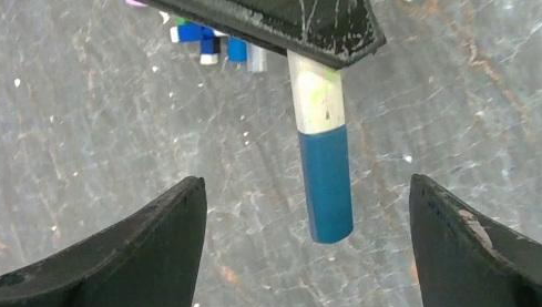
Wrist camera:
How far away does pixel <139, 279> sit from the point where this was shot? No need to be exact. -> It's 10 centimetres away.
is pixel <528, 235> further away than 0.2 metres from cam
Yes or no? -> yes
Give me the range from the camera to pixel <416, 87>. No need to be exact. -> It's about 32 centimetres away.
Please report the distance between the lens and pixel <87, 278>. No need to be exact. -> It's 8 centimetres away.
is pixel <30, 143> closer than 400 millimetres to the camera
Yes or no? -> no
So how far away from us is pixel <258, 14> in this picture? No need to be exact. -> I'd say 10 centimetres.
